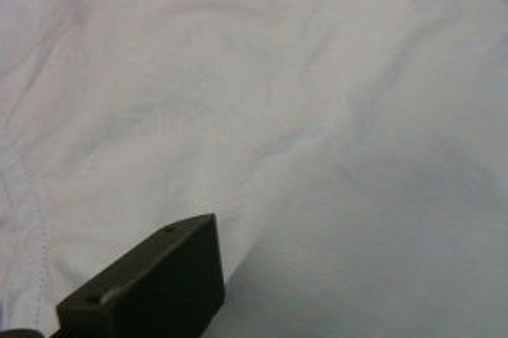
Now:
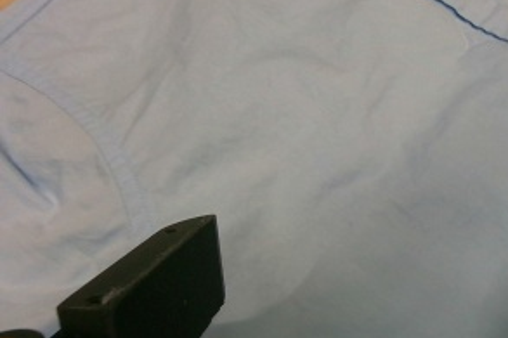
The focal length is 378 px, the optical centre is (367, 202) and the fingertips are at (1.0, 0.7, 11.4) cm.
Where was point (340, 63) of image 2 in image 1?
[272, 11]
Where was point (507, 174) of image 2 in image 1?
[471, 124]
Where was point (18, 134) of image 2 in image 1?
out of view
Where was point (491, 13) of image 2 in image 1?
out of view
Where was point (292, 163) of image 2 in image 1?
[217, 131]
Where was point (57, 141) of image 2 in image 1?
out of view
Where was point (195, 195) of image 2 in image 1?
[98, 175]
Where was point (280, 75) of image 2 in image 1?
[200, 29]
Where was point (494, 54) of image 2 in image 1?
out of view
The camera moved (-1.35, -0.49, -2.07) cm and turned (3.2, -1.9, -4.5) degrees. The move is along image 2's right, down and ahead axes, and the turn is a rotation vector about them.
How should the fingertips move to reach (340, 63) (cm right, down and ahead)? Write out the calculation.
Match in image 1: (272, 11)
Lens distortion: small
With the camera's turn undone = (272, 11) rotated by (-3.2, 1.9, 4.5) degrees = (301, 32)
Parallax in x = 301 − 340 = -39 px
Pixels from centre = 301 − 367 = -66 px
Depth = (focal length × move right − pixels from centre × move ahead) / parallax = (378 × (-1.35) − (-66) × (-2.07)) / (-39) = (-510.3 − 136.62) / (-39) = -646.92 / (-39) = 16.6 cm
Right of the camera = (x − centre x) × depth / focal length = (340 − 367) × 16.6 / 378 = -1.2 cm
Down from the camera = (y − centre y) × depth / focal length = (63 − 202) × 16.6 / 378 = -6.1 cm
From the fingertips = (right, down, depth) − fingertips = (-1.2, -6.1, 16.6) − (1.0, 0.7, 11.4) = (-2.2, -6.8, 5.2) cm
Between the fingers? no
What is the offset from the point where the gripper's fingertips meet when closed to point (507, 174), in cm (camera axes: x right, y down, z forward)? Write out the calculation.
Match in image 1: (471, 124)
Lens distortion: small
With the camera's turn undone = (471, 124) rotated by (-3.2, 1.9, 4.5) degrees = (489, 154)
Parallax in y = 154 − 174 = -20 px
Pixels from centre = 154 − 202 = -48 px
Depth = (focal length × move down − pixels from centre × move ahead) / parallax = (378 × (-0.49) − (-48) × (-2.07)) / (-20) = (-185.22 − 99.36) / (-20) = -284.58 / (-20) = 14.2 cm
Right of the camera = (x − centre x) × depth / focal length = (507 − 367) × 14.2 / 378 = 5.3 cm
Down from the camera = (y − centre y) × depth / focal length = (174 − 202) × 14.2 / 378 = -1.1 cm
From the fingertips = (right, down, depth) − fingertips = (5.3, -1.1, 14.2) − (1.0, 0.7, 11.4) = (4.3, -1.8, 2.8) cm
Between the fingers? no
